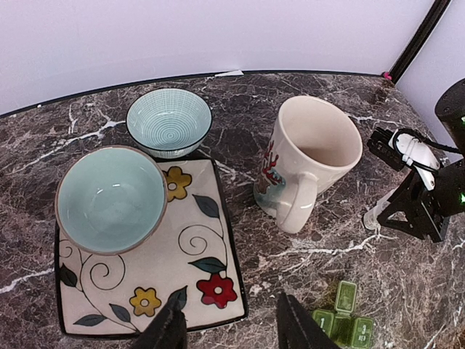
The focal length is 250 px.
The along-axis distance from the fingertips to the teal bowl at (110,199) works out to 16.5 centimetres.
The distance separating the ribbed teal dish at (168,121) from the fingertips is 29.5 centimetres.
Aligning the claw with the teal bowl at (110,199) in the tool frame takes 13.5 centimetres left and 4.4 centimetres down.
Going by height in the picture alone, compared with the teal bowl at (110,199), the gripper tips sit lower.
